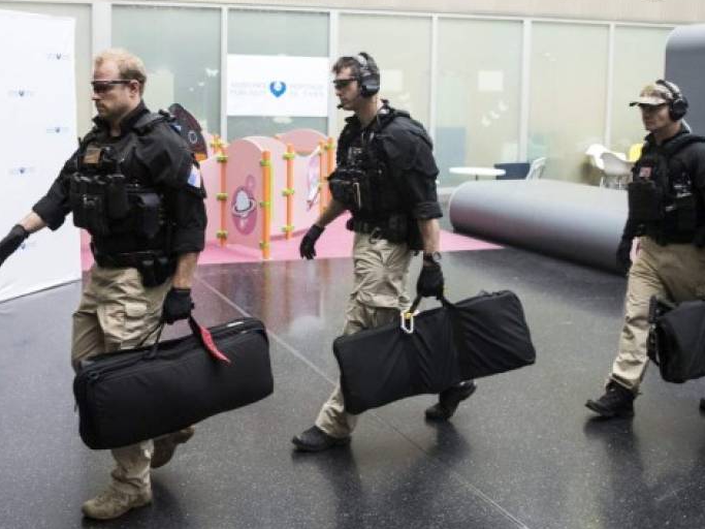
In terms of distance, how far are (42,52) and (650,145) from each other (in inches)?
214

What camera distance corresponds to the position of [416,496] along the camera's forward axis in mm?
4556

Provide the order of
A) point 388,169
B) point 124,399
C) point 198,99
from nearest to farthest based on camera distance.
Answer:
point 124,399 < point 388,169 < point 198,99

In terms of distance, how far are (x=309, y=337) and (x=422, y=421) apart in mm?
2083

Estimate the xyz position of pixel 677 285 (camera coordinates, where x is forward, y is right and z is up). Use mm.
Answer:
(5648, 1769, -115)

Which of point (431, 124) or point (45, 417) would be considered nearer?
point (45, 417)

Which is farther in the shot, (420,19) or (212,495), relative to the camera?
(420,19)

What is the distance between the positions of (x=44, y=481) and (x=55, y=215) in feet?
3.93

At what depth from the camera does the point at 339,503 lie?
14.6 ft

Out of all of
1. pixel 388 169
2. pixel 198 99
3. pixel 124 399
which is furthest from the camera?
pixel 198 99

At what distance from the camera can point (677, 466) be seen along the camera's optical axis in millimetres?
4964

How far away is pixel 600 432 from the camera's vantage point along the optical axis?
546cm

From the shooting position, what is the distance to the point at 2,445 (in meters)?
5.19

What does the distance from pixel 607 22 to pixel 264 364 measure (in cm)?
1656

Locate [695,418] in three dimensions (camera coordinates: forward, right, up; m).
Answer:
(5.72, 1.89, -0.85)

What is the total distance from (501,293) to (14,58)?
5.16 m

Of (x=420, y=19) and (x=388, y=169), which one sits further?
(x=420, y=19)

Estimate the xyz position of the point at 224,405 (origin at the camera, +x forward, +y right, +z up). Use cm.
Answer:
(422, -52, -57)

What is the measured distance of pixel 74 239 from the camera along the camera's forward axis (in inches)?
374

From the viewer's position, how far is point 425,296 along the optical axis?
16.2ft

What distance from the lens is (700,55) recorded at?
485 inches

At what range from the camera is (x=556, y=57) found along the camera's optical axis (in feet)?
62.4

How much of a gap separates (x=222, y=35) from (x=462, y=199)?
5.58m
